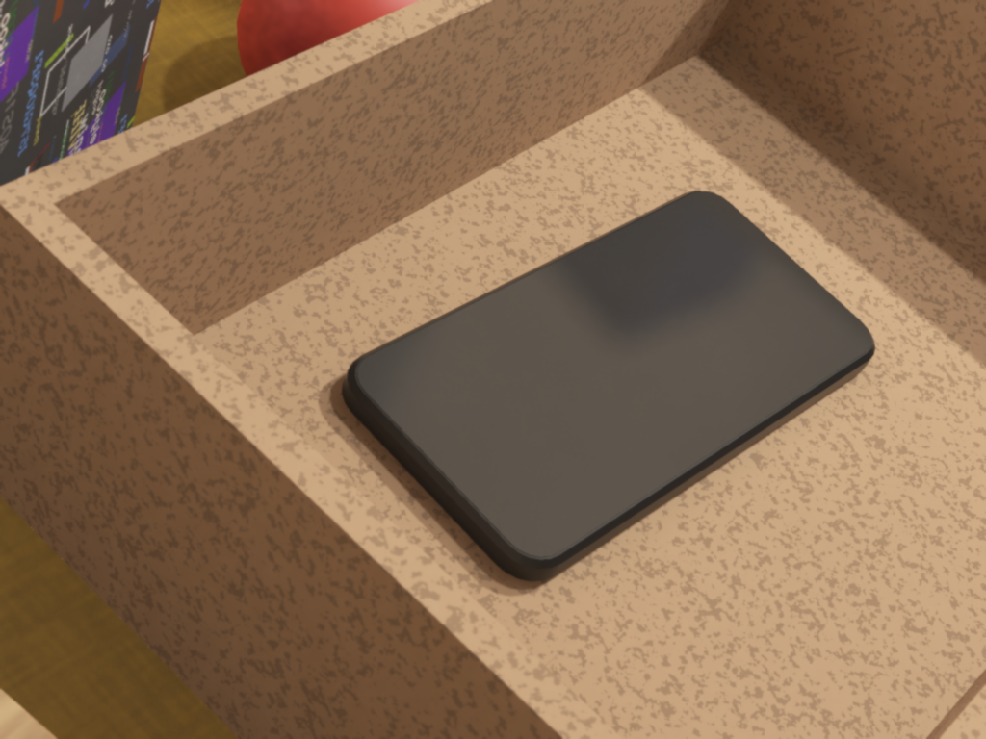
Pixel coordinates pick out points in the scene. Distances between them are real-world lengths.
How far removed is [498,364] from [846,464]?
0.097 metres

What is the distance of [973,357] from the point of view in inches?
20.58

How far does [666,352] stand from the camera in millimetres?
472

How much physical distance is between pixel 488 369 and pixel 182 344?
0.124m

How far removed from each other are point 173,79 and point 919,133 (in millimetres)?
220

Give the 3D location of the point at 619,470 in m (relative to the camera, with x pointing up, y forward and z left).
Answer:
(-0.024, 0.440, -0.030)

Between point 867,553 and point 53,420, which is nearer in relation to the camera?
point 53,420

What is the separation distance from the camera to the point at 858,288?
1.730 feet

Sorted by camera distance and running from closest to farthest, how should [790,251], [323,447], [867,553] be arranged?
[323,447] < [867,553] < [790,251]

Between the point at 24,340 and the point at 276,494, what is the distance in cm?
6.7

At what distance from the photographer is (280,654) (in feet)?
1.153

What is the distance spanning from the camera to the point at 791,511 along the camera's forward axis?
0.461 metres

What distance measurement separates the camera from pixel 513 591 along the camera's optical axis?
0.417 meters

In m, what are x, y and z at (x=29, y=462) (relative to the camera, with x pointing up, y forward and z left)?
(-0.019, 0.381, 0.094)

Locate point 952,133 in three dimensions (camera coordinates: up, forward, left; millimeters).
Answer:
(69, 550, -135)

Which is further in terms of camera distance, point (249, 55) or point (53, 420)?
point (249, 55)

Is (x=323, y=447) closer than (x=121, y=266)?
No

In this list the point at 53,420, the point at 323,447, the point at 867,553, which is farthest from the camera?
the point at 867,553

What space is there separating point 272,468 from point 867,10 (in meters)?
0.295

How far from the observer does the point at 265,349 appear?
1.449 feet

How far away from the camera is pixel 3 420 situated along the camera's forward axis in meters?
0.381

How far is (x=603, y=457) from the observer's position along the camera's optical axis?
441mm

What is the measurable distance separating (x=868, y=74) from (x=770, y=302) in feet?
0.331
